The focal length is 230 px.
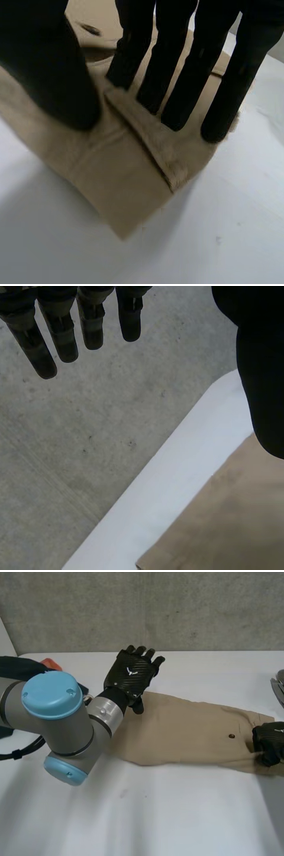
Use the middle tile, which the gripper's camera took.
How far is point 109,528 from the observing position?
0.499m

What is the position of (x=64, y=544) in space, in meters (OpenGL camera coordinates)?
(-0.179, -0.268, -0.525)

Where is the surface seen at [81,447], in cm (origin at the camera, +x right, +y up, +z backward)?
(-15.6, -5.1, -59.5)

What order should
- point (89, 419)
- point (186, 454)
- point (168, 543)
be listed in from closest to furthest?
point (168, 543) < point (186, 454) < point (89, 419)

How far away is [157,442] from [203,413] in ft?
0.525

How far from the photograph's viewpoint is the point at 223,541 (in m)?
0.251

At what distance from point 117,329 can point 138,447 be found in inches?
14.98

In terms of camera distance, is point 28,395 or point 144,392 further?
point 144,392

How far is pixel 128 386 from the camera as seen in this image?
0.704 m

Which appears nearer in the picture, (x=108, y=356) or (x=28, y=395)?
(x=28, y=395)

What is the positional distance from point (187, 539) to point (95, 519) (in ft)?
1.105

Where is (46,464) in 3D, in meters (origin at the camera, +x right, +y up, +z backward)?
(-0.227, -0.087, -0.546)

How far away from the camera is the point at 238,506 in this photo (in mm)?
277

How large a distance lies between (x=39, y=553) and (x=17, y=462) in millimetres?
207

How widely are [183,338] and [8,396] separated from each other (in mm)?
624

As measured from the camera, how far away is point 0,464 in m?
0.501

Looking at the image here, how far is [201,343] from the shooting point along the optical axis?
2.986 feet

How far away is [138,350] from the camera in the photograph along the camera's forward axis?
2.471 ft

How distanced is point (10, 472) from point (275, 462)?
1.673 ft

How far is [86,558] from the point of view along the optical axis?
1.516ft

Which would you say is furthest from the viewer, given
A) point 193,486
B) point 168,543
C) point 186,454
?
point 186,454

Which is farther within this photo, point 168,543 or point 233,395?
point 233,395

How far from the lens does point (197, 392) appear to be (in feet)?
2.743
